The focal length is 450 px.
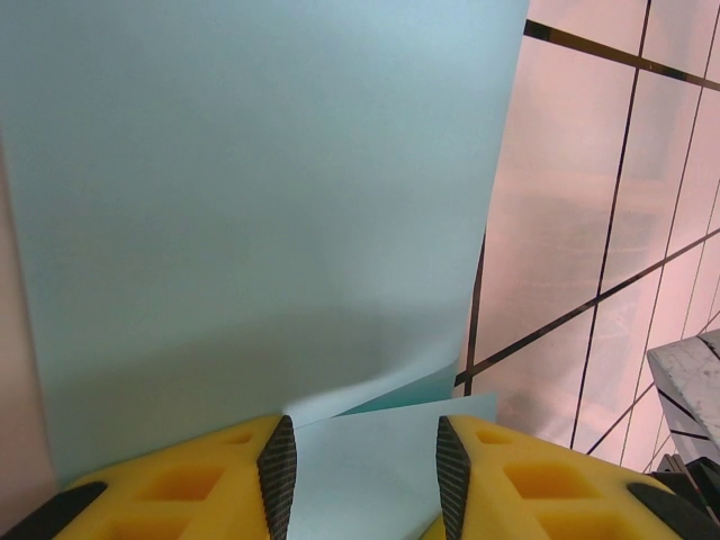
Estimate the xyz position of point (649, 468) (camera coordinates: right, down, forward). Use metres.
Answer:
(0.258, 0.173, 0.389)

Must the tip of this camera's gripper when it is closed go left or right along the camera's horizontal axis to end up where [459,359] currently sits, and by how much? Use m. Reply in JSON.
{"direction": "right", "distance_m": 0.029}

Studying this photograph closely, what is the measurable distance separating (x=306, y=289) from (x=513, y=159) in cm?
7.7

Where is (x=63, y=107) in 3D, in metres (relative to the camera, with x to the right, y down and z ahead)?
(-0.038, -0.021, 0.056)

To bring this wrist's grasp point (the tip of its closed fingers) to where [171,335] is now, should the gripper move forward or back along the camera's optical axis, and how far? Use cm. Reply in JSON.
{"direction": "back", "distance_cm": 2.1}

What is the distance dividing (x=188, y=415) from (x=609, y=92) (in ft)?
0.57

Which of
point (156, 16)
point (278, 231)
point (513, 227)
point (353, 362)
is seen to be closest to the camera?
point (156, 16)

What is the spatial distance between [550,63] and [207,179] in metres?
0.11

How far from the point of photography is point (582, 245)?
17.7 centimetres

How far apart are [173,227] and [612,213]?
18.6 centimetres

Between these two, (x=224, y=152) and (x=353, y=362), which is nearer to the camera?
(x=224, y=152)

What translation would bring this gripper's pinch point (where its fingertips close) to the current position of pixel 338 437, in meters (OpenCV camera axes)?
(-0.006, 0.005, 0.011)

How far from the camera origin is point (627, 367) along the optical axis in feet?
0.87

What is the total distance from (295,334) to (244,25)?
2.19 inches

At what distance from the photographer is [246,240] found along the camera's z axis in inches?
3.08

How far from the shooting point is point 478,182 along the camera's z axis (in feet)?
0.40

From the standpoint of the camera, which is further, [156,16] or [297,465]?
[297,465]

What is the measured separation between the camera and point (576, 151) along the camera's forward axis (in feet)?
0.51

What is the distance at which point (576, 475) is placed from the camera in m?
0.07

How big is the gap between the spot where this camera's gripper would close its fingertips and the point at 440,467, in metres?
0.02

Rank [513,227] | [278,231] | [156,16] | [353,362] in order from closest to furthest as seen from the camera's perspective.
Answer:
[156,16] < [278,231] < [353,362] < [513,227]

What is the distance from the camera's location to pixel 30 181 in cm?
5.6

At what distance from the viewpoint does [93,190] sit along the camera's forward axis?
0.199 feet

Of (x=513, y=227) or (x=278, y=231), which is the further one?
(x=513, y=227)

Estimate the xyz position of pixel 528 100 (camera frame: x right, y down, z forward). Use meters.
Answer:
(0.049, -0.050, 0.128)

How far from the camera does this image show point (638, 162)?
199 mm
